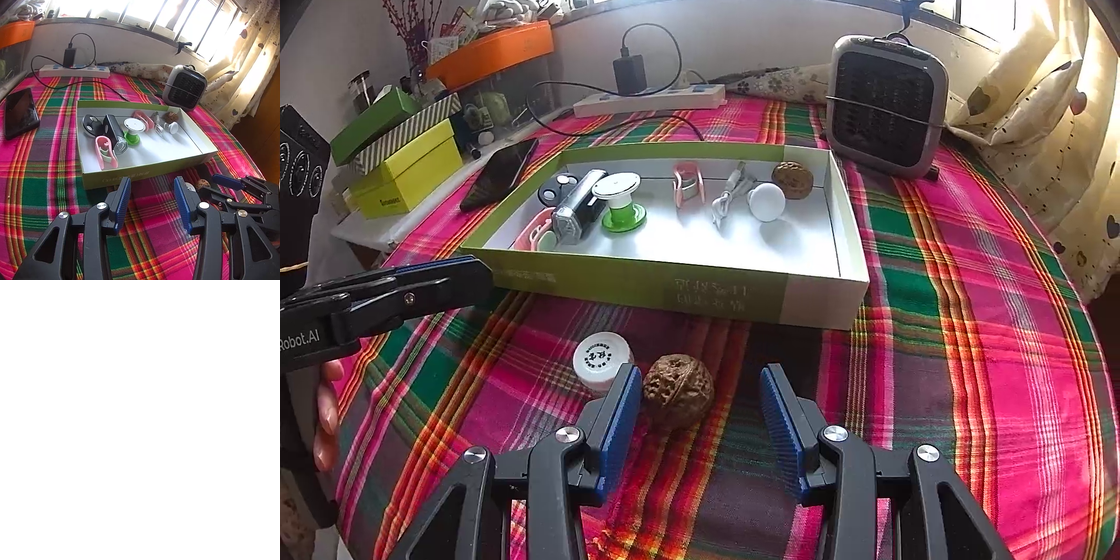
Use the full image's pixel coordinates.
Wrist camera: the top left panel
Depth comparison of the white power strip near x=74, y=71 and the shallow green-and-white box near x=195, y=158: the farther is the white power strip.
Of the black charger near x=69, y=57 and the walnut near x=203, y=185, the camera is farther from the black charger.
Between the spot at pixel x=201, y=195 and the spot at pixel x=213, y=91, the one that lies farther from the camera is the spot at pixel x=213, y=91.
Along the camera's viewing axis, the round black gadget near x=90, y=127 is 18.8 centimetres out.
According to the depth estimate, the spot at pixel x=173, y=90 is 36.0 centimetres from the camera.
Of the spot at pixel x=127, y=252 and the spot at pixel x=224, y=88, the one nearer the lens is the spot at pixel x=127, y=252.
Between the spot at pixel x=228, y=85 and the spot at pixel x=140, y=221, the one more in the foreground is the spot at pixel x=140, y=221.
